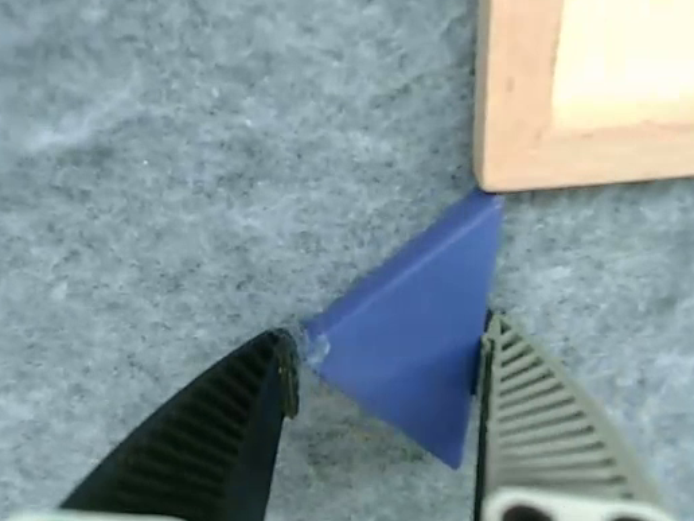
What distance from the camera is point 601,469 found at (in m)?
0.09

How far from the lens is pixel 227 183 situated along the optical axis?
0.10 meters

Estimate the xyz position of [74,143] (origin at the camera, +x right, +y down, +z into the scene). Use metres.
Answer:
(-0.044, -0.019, 0.096)

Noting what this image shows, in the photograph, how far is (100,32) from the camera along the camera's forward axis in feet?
0.28

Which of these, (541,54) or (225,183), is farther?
(225,183)

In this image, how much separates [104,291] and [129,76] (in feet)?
0.14

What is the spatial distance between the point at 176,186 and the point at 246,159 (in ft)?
0.04

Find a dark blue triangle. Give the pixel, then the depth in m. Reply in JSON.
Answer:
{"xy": [417, 317], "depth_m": 0.108}

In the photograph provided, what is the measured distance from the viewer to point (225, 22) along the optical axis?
8.6 cm

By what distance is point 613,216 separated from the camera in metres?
0.11

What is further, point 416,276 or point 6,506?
point 6,506

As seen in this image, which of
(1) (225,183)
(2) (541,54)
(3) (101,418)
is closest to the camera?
(2) (541,54)

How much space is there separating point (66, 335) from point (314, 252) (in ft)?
0.17

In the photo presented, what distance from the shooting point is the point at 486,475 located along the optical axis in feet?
0.28

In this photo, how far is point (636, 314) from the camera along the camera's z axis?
4.63 inches

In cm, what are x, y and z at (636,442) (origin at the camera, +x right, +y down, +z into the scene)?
(6.4, 4.0, 13.8)

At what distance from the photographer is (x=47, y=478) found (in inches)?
5.74
